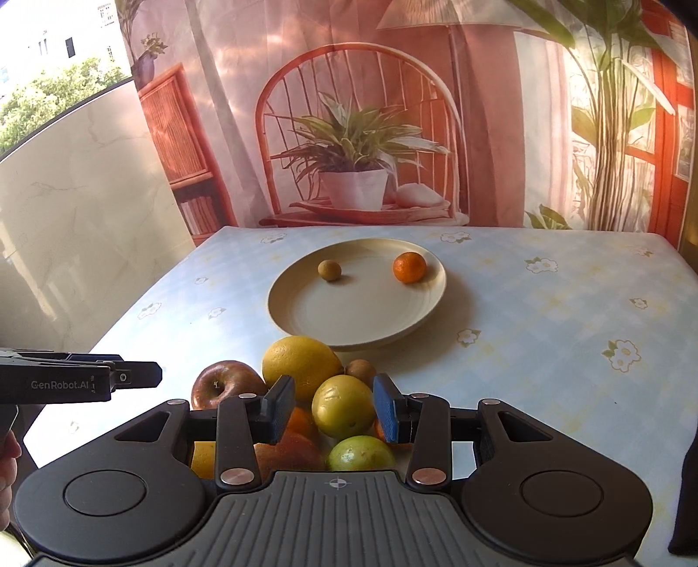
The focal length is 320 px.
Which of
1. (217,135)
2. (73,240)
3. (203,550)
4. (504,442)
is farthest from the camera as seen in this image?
(73,240)

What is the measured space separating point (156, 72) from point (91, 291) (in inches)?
29.68

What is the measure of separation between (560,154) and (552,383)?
435 millimetres

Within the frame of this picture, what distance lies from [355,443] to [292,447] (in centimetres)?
4.1

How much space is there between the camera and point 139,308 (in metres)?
0.501

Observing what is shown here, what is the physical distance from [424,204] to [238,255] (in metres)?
0.355

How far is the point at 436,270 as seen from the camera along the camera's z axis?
35.3 centimetres

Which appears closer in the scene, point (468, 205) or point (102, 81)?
point (468, 205)

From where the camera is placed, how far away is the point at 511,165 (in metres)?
0.478

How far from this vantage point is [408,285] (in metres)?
0.369

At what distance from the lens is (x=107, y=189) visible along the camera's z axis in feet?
2.661

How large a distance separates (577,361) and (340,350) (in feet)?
0.747

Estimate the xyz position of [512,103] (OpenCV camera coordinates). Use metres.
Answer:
(0.296, -0.335, 0.401)

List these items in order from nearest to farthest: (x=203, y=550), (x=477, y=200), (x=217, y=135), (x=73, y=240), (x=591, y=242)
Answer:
(x=203, y=550), (x=591, y=242), (x=477, y=200), (x=217, y=135), (x=73, y=240)

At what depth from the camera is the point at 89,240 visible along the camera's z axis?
842 mm

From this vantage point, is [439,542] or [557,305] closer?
[439,542]

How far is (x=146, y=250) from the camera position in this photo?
0.979 metres

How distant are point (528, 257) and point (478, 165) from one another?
0.742 feet

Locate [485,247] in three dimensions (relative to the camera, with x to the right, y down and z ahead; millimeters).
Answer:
(210, -81, 413)

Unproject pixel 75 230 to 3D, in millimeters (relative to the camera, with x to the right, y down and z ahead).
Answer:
(-843, -248, 797)

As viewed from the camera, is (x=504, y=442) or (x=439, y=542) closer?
(x=439, y=542)

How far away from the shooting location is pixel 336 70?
461 mm

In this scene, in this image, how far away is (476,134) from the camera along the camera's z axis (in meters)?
0.464
